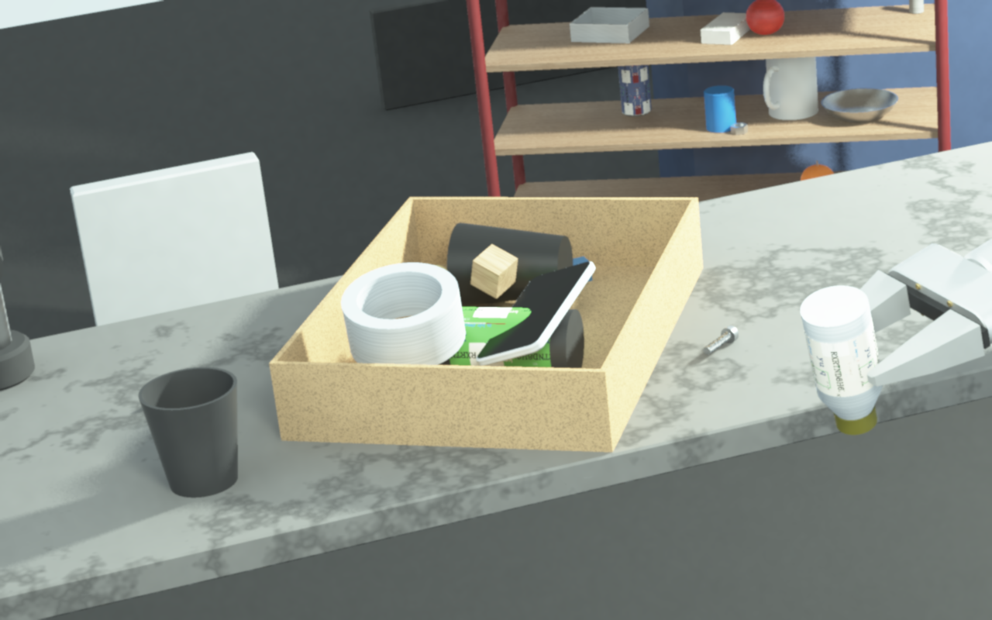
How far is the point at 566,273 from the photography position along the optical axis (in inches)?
80.05

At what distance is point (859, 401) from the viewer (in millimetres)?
1577

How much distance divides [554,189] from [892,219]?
1854 millimetres

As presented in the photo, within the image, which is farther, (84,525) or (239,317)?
(239,317)

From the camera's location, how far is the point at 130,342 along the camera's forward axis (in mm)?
2199

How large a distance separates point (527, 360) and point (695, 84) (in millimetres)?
2147

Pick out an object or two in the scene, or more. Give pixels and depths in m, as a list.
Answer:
- block (494, 271): 2.084 m
- bottle (842, 355): 1.553 m

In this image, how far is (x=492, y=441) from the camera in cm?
190.0

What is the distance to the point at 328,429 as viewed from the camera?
6.368ft

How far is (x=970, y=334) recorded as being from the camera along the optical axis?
5.136 feet

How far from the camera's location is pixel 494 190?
3908mm

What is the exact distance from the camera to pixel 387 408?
6.285 feet

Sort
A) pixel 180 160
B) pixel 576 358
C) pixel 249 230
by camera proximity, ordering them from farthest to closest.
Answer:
pixel 180 160
pixel 249 230
pixel 576 358

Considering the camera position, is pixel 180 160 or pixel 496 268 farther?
pixel 180 160

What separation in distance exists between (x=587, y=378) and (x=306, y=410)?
0.258 metres

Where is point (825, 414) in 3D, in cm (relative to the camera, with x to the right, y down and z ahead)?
(28.4, 9.0, 191.5)

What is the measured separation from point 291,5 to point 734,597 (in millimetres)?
3466

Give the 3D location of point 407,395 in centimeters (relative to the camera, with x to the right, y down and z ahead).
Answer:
(-7.6, 7.3, 190.5)
